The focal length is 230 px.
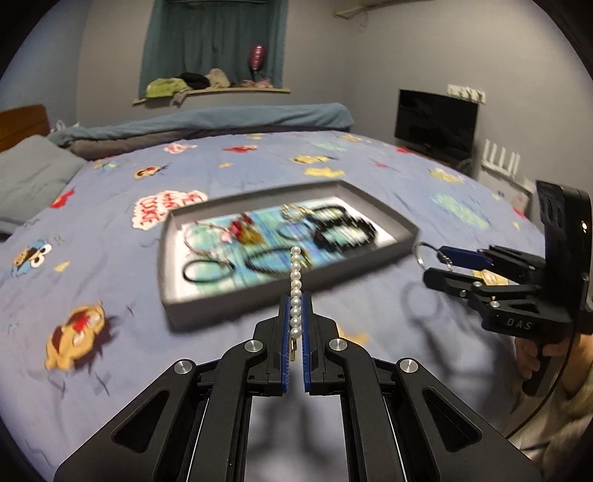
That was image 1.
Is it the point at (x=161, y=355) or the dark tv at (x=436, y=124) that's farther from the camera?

The dark tv at (x=436, y=124).

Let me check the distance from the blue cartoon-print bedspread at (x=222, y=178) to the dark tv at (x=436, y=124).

About 61.4 inches.

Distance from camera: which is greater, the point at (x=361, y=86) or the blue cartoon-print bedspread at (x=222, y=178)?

The point at (x=361, y=86).

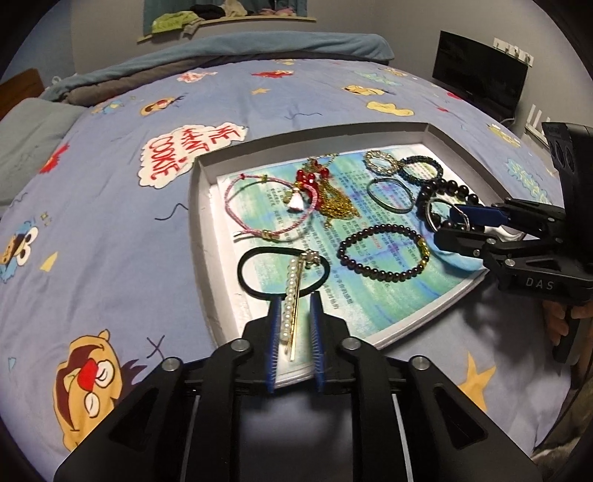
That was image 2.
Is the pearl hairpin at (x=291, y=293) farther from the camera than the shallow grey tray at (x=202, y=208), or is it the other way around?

The shallow grey tray.

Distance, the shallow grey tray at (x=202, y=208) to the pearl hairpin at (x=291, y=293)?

About 3.7 inches.

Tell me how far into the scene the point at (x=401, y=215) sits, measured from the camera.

About 7.2 inches.

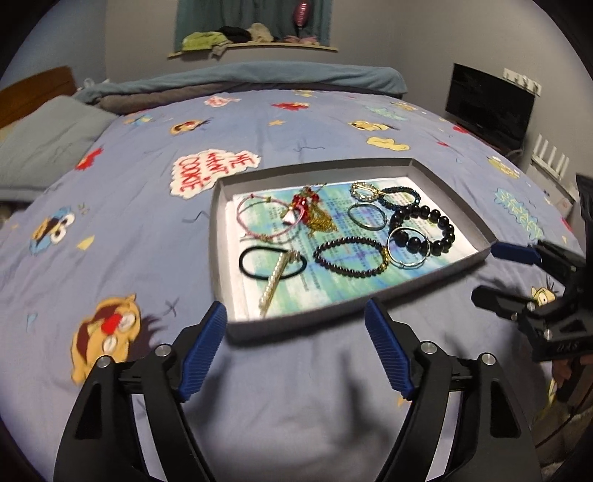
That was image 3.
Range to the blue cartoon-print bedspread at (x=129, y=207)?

About 10.1 inches.

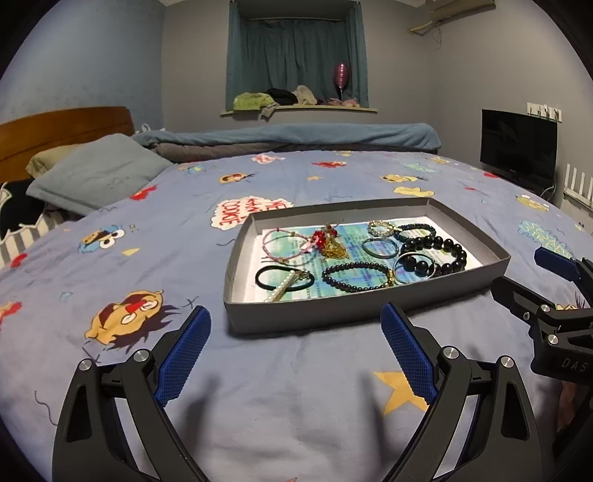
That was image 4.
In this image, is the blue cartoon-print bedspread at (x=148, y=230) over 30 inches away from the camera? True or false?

False.

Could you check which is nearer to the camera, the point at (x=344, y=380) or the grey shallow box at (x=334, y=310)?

The point at (x=344, y=380).

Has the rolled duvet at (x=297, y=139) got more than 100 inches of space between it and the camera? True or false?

False.

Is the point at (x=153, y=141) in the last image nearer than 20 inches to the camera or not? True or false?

False.

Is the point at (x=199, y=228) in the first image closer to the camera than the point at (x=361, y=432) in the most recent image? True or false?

False.

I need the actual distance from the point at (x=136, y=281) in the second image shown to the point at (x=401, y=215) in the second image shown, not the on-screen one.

About 8.6 inches.

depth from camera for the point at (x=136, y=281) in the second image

About 5.4 inches.

